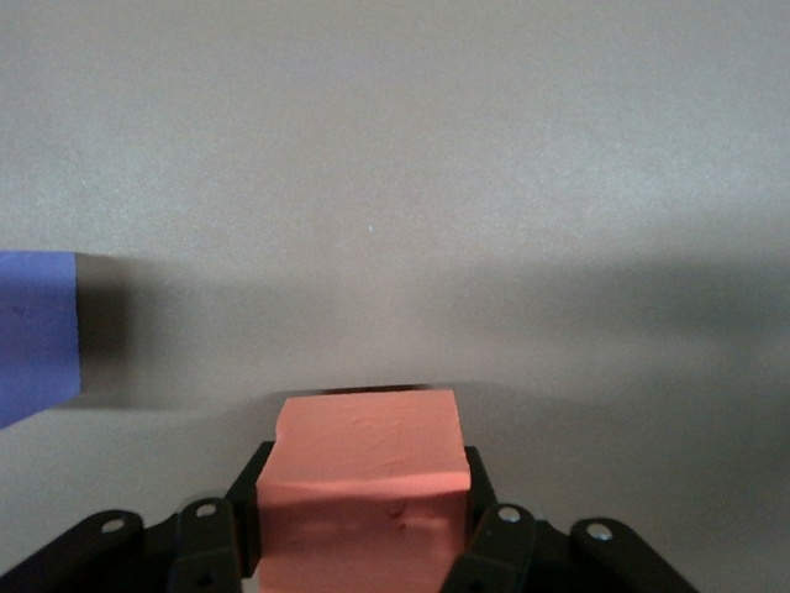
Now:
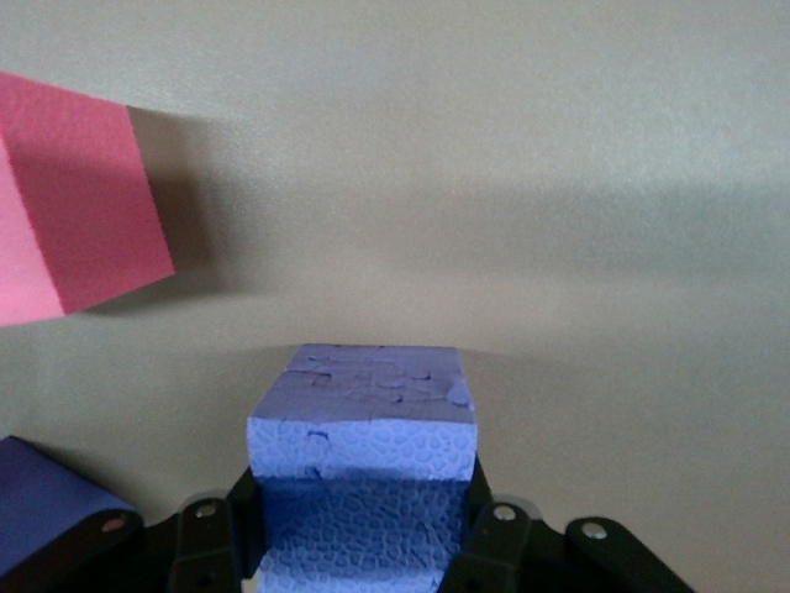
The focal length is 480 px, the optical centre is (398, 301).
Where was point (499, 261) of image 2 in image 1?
[104, 155]
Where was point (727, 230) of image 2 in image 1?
[307, 113]
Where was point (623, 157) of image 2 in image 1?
[200, 53]
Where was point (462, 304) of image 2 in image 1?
[76, 199]
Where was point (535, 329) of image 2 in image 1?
[149, 219]
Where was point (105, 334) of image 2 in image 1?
out of view
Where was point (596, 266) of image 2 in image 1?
[195, 154]
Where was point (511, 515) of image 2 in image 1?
on the gripper
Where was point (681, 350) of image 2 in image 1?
[290, 230]
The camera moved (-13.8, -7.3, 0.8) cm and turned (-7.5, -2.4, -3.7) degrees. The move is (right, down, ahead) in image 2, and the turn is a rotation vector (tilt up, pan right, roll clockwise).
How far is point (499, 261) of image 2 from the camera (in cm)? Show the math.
In image 1: (104, 155)
Lens distortion: small
With the camera's turn undone = (104, 155) rotated by (7.5, 2.4, 3.7) degrees = (129, 69)
Disparity in x = 129 − 499 = -370 px
Pixels from centre = 129 − 398 = -269 px
Depth = (focal length × move right − pixels from centre × move ahead) ÷ disparity = (480 × (-13.8) − (-269) × 0.8) ÷ (-370) = (-6624 − (-215.2)) ÷ (-370) = -6408.8 ÷ (-370) = 17.3 cm
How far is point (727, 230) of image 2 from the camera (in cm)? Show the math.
In image 1: (307, 113)
Lens distortion: small
With the camera's turn undone = (307, 113) rotated by (7.5, 2.4, 3.7) degrees = (338, 32)
Disparity in x = 338 − 727 = -389 px
Pixels from centre = 338 − 398 = -60 px
Depth = (focal length × move right − pixels from centre × move ahead) ÷ disparity = (480 × (-13.8) − (-60) × 0.8) ÷ (-389) = (-6624 − (-48)) ÷ (-389) = -6576 ÷ (-389) = 16.9 cm
